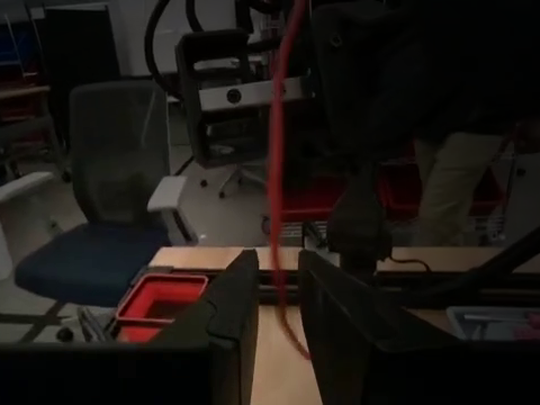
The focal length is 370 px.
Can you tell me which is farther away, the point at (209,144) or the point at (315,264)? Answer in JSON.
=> {"answer": "point at (209,144)"}
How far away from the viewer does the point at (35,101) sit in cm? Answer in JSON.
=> {"answer_cm": 343.6}
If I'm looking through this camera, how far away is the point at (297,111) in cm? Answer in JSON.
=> {"answer_cm": 16.4}
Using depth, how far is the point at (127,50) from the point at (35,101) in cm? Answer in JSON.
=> {"answer_cm": 155.8}
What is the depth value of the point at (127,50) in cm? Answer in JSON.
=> {"answer_cm": 455.9}
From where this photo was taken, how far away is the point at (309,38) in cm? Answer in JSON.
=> {"answer_cm": 15.3}
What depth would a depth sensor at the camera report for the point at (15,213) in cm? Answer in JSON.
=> {"answer_cm": 298.1}
